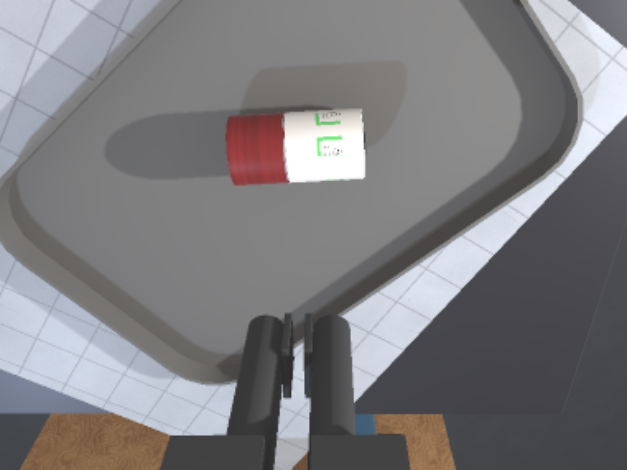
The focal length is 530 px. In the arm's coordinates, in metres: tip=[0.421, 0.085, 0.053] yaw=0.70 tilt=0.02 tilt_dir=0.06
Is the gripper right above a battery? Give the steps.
Battery: at (295, 147)
Spot straight below the gripper: (308, 182)
Gap right in the picture: about -0.004 m
Gap up in the picture: about 0.032 m
Picture right, in the arm's axes = (cos(yaw), sin(yaw)) = (cos(0.70), sin(0.70)) = (0.765, 0.644)
Picture up, in the arm's axes = (-sin(yaw), cos(yaw)) = (-0.644, 0.765)
Move = gap right * picture right + gap up * picture up = -0.004 * (0.765, 0.644) + 0.032 * (-0.644, 0.765) = (-0.024, 0.022) m
Goal = tip + move = (0.421, 0.085) + (-0.024, 0.022) = (0.397, 0.107) m
Length of the move = sqrt((-0.024)^2 + 0.022^2) = 0.033 m
Lined up (within 0.02 m)? 0.033 >= 0.02, so no
